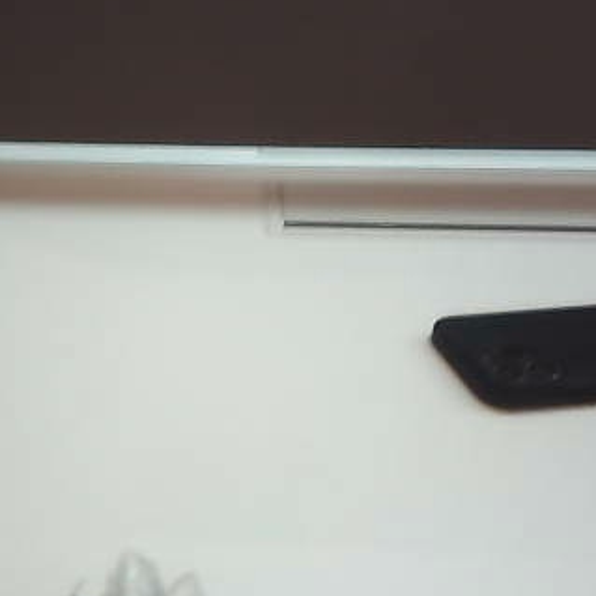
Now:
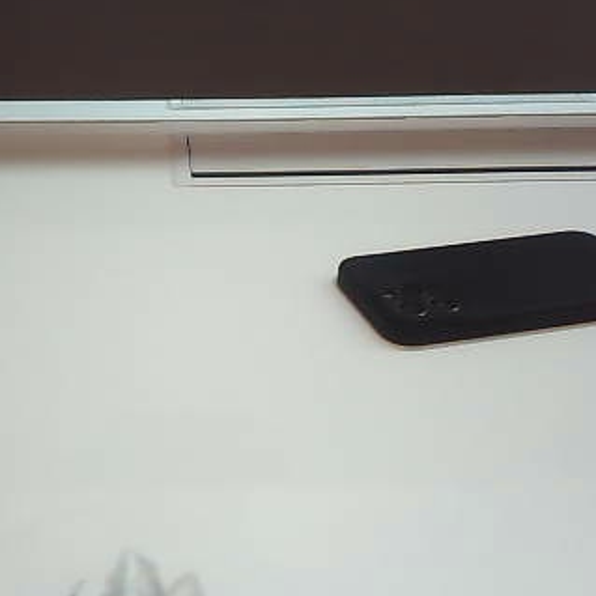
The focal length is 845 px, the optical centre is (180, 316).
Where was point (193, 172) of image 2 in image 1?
[287, 221]
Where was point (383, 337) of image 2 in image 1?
[478, 400]
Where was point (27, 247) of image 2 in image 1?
[125, 292]
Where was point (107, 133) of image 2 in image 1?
[201, 178]
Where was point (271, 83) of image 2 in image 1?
[366, 134]
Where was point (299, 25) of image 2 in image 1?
[397, 78]
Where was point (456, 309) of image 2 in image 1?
[555, 376]
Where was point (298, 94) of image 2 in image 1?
[391, 145]
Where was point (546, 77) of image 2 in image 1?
out of view
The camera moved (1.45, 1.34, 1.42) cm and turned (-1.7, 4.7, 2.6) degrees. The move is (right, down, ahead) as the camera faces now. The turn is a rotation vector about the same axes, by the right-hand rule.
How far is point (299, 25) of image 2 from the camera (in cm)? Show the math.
Match in image 1: (397, 78)
Lens distortion: small
With the camera's turn undone = (397, 78) rotated by (1.7, -4.7, -2.6) degrees = (315, 47)
Disparity in y = 47 - 25 = 22 px
Pixels from centre = 47 - 316 = -269 px
Depth = (focal length * move down - pixels from centre * move ahead) / disparity = (845 * 1.34 - (-269) * 1.42) / 22 = (1132.3 - (-381.98)) / 22 = 1514.28 / 22 = 68.8 cm
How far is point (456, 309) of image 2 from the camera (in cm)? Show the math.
Match in image 1: (555, 376)
Lens distortion: small
With the camera's turn undone = (555, 376) rotated by (1.7, -4.7, -2.6) degrees = (476, 334)
Disparity in y = 334 - 309 = 25 px
Pixels from centre = 334 - 316 = 18 px
Depth = (focal length * move down - pixels from centre * move ahead) / disparity = (845 * 1.34 - 18 * 1.42) / 25 = (1132.3 - 25.56) / 25 = 1106.74 / 25 = 44.3 cm
